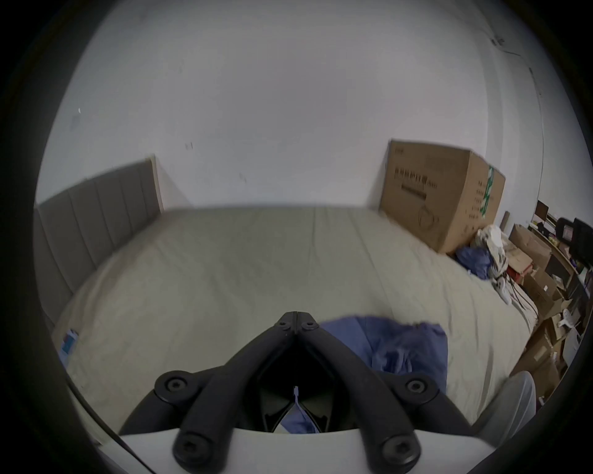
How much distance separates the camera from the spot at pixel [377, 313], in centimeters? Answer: Around 37.2 centimeters.
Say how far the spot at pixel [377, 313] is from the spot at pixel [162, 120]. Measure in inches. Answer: Around 55.1 inches.
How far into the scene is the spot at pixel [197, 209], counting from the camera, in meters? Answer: Around 0.958 meters.
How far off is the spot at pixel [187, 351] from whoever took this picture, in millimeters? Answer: Around 253 millimeters.
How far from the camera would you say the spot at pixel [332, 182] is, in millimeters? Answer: Around 1052 millimeters.
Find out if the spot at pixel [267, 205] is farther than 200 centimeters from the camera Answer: No.
